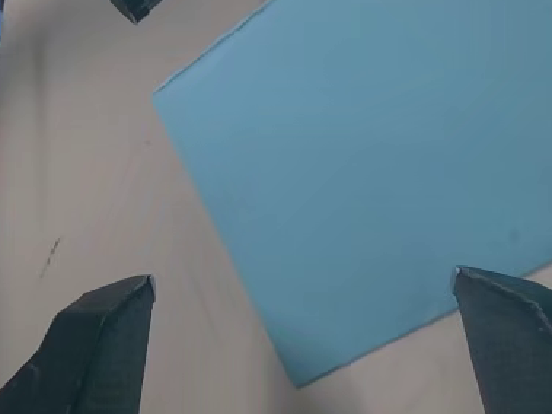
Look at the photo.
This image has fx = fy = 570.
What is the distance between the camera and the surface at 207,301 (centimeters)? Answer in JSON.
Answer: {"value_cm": 13.8}
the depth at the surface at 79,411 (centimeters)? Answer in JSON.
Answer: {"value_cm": 6.3}
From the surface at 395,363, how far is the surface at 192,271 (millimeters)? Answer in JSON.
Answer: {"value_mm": 55}
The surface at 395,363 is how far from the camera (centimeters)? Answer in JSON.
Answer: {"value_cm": 11.5}
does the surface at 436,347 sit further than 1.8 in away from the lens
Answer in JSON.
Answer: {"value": true}
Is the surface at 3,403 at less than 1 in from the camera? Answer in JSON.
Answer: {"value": false}
